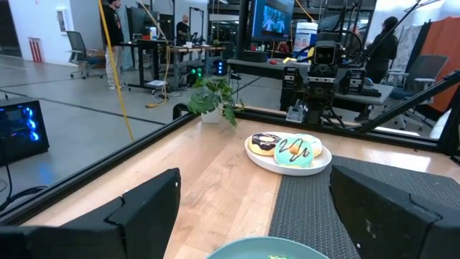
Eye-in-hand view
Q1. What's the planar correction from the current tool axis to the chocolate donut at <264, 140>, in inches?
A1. 2.5 right and 5.9 down

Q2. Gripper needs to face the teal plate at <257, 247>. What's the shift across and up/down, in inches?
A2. 0.8 right and 7.0 down

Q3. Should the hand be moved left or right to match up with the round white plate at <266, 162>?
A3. right

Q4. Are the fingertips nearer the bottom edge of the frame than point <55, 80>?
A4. yes

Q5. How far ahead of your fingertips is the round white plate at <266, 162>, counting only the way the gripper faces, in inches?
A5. 12.8

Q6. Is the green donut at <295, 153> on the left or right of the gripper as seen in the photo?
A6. right

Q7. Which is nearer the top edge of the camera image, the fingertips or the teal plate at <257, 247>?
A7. the fingertips

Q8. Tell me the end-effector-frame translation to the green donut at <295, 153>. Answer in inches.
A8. 4.7 right, 6.0 down and 13.5 forward

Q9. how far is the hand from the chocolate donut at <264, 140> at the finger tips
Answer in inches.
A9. 17.3

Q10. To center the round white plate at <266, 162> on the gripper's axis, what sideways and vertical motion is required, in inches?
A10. 2.3 right and 6.4 down

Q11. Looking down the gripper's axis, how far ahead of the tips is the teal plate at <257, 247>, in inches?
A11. 4.9

